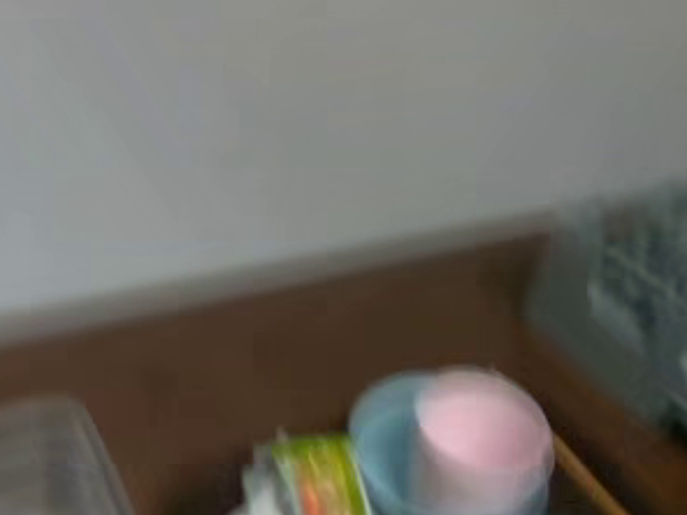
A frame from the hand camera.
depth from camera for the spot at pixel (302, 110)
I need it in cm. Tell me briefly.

About 63.7 centimeters from the camera.

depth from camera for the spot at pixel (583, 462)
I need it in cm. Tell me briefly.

About 52.9 centimeters from the camera.

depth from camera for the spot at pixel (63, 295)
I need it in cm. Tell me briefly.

About 61.2 centimeters from the camera.

